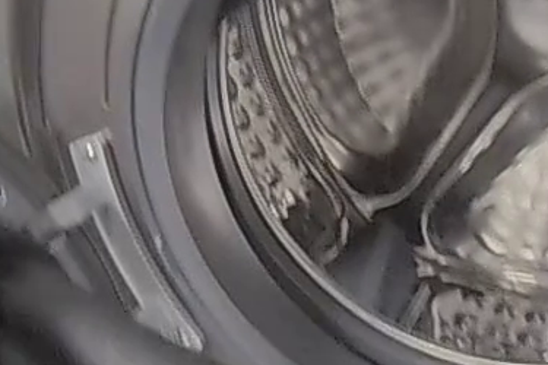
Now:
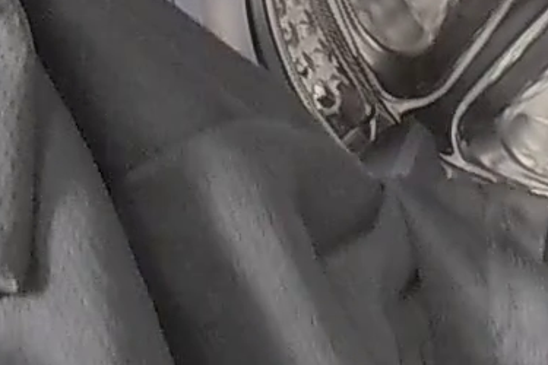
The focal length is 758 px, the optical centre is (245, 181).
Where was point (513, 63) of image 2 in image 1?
[479, 156]
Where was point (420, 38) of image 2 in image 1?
[384, 138]
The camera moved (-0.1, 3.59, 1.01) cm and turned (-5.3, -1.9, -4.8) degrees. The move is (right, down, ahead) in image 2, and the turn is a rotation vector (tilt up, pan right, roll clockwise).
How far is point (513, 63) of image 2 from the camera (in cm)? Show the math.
In image 1: (479, 156)
Lens distortion: too large to triangulate
Estimated depth ≈ 58.8 cm
